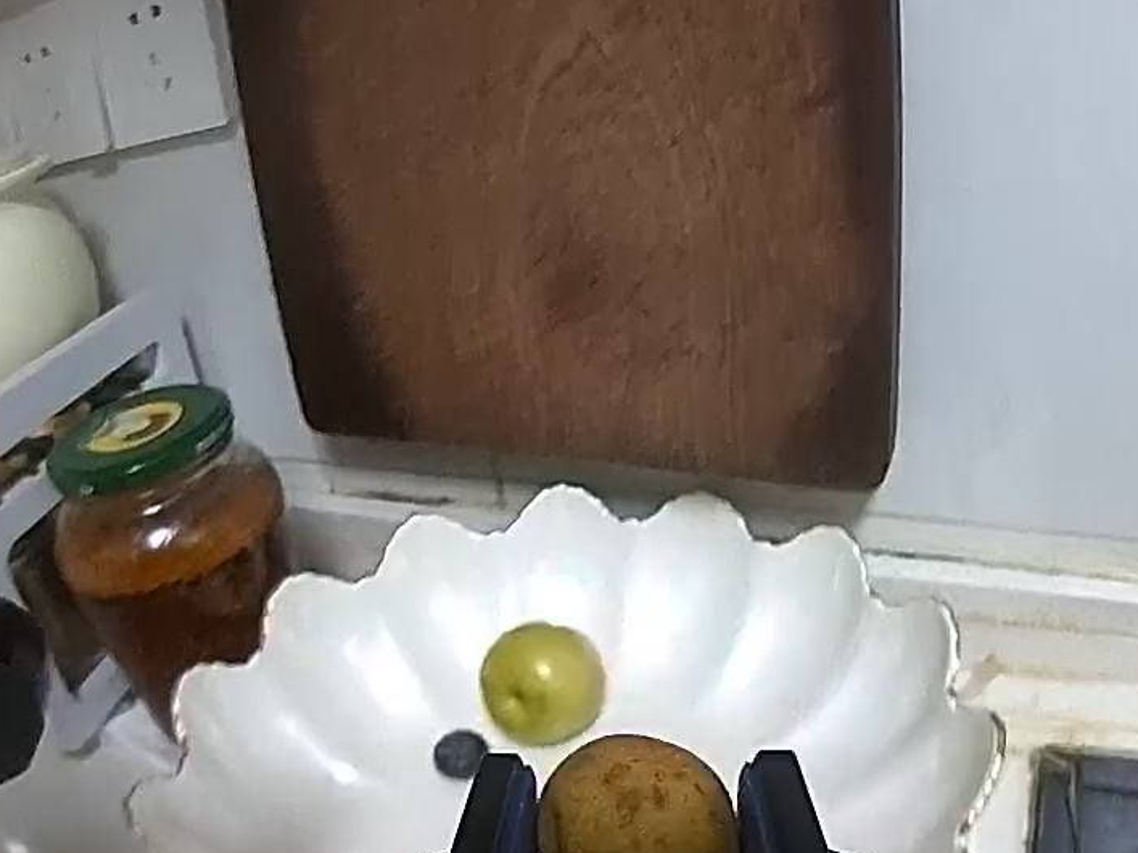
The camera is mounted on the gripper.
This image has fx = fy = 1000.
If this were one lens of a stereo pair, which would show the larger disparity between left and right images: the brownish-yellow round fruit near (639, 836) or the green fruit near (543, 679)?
The brownish-yellow round fruit
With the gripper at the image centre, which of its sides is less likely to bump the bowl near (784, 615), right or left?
Left
